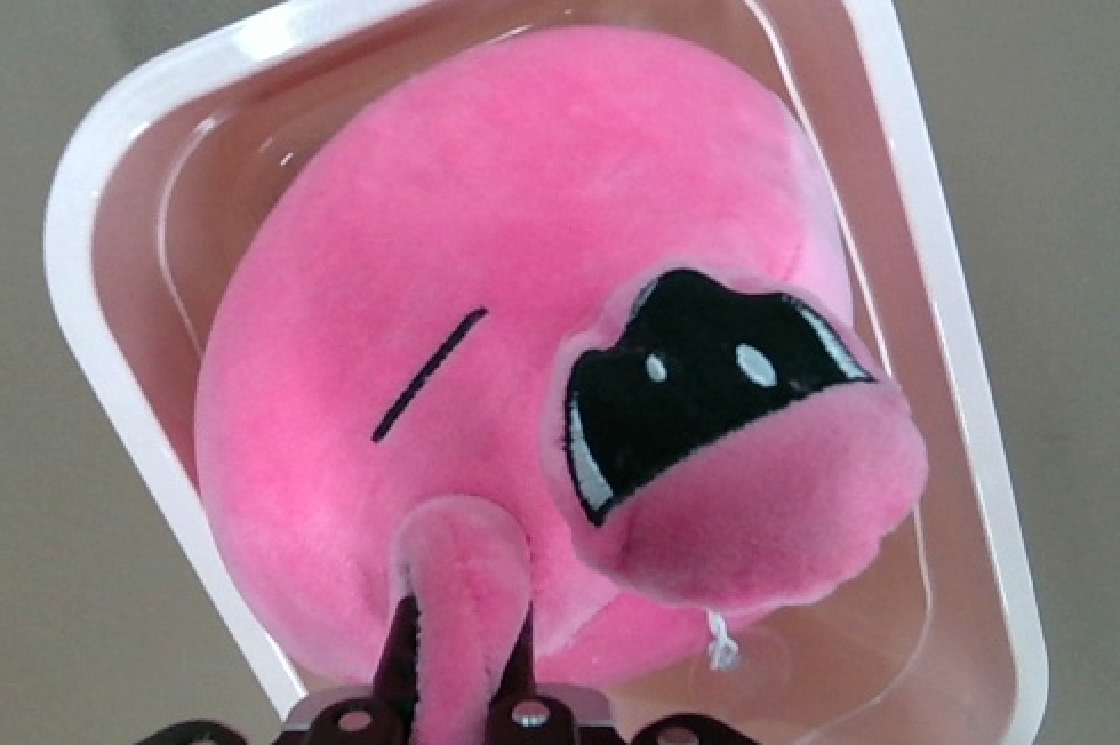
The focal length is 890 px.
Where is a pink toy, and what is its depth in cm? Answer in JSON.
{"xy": [533, 355], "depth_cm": 16.5}
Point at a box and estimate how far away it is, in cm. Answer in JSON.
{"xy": [899, 689], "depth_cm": 33.0}
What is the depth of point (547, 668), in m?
0.180
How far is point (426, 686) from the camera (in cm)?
12.7
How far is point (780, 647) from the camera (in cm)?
35.4
